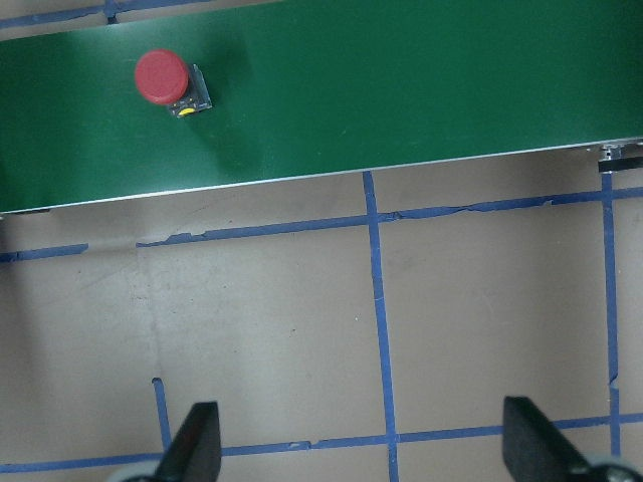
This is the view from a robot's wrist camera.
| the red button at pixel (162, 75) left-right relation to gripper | left |
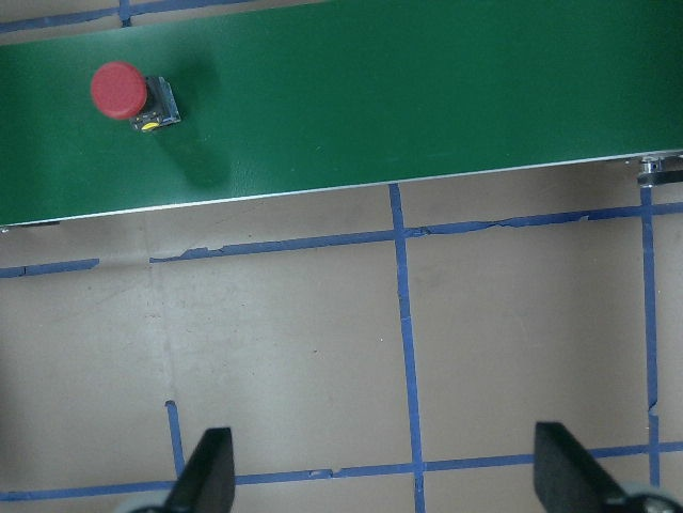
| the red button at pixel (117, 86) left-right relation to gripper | left |
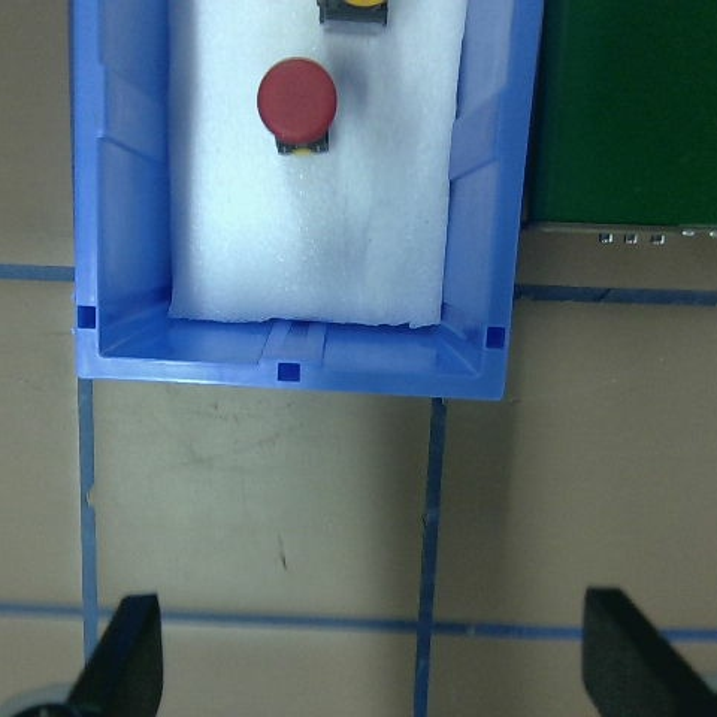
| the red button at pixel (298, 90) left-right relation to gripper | left |
